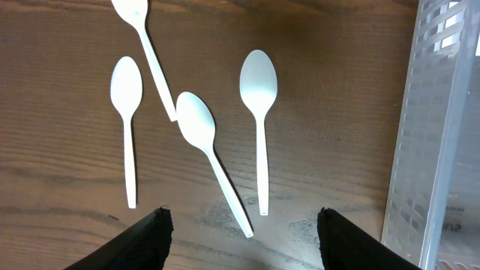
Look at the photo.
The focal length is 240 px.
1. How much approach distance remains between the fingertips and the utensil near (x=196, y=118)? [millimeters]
The utensil near (x=196, y=118) is 167 millimeters ahead.
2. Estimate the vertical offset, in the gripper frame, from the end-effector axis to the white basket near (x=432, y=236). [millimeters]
The up/down offset of the white basket near (x=432, y=236) from the tool axis, in the gripper's frame, is 53 millimeters down.
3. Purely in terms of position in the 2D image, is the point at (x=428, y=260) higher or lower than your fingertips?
The point at (x=428, y=260) is lower in the 2D image.
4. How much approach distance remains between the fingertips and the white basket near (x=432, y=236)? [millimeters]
The white basket near (x=432, y=236) is 39 millimeters ahead.
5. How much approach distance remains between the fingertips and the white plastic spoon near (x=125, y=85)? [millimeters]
The white plastic spoon near (x=125, y=85) is 190 millimeters ahead.
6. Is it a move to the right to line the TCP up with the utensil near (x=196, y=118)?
nope
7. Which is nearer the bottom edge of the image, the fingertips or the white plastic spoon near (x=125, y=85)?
The fingertips are nearer the bottom of the image than the white plastic spoon near (x=125, y=85).
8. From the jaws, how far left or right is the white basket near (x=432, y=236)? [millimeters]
Probably 122 millimeters right.
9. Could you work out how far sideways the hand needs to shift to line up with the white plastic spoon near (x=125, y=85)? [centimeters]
12.6 centimeters left, more or less.
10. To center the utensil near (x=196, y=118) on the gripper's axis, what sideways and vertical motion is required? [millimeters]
The in-plane displacement from the gripper axis to the utensil near (x=196, y=118) amounts to 48 millimeters left and 25 millimeters down.
